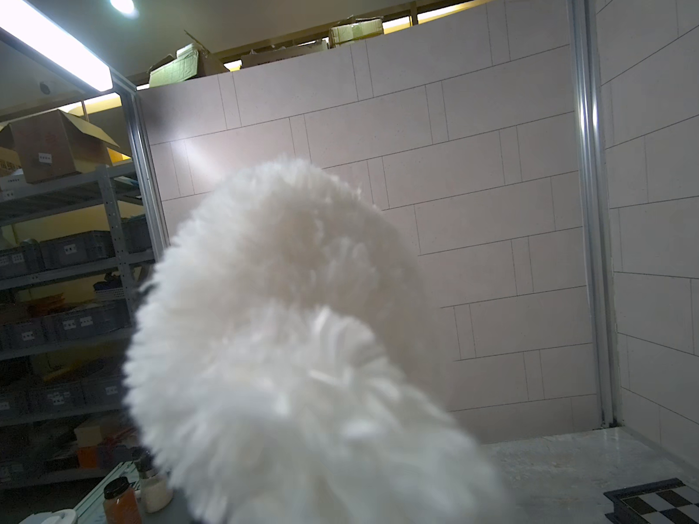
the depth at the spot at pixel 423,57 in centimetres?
75.8 centimeters
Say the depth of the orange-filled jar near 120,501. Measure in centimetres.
52.5 centimeters
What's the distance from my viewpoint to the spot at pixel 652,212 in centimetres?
65.0 centimeters
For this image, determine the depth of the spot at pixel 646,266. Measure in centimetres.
66.6 centimeters
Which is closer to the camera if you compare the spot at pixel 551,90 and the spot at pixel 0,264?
the spot at pixel 551,90
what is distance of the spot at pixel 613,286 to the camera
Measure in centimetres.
74.1 centimeters
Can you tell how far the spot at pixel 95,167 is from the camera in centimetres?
176.0 centimeters
